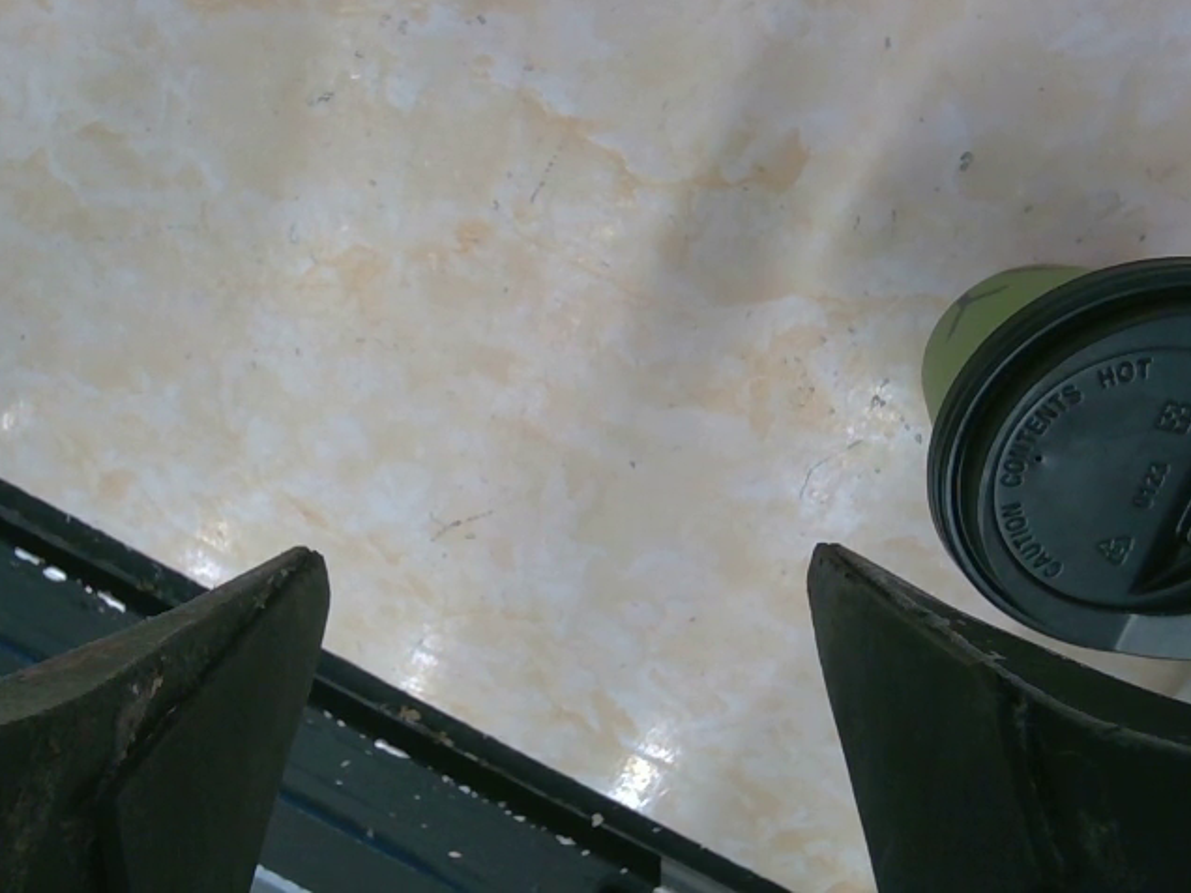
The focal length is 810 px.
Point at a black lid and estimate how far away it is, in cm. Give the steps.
Pixel: (1158, 442)
Opposite edges: (1155, 261), (1155, 654)
Size in pixels = 654 - 261 = 393 px
True size ~ 8.6 cm
Depth = focal length * true size / size in pixels = 810 * 8.6 / 393 = 17.7 cm
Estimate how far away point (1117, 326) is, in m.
0.16
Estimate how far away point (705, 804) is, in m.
0.37
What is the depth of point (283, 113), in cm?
29.8
